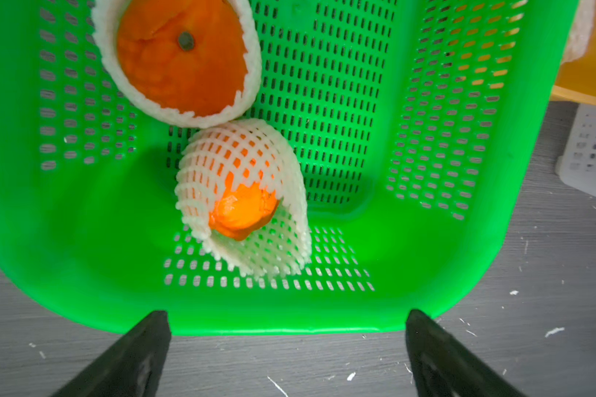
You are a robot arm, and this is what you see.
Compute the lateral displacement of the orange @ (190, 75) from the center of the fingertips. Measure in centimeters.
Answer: 4.6 cm to the left
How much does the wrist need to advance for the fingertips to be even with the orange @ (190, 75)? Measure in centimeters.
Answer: approx. 7.3 cm
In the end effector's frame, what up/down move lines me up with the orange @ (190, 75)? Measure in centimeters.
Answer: 7.9 cm up
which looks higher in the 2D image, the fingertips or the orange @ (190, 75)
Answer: the orange @ (190, 75)
